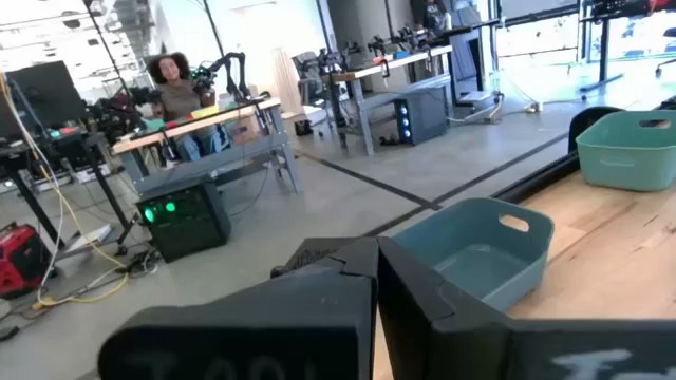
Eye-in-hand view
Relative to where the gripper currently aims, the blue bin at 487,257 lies 144 mm right and 132 mm down.
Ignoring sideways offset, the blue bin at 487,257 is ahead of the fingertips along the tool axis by 222 mm.
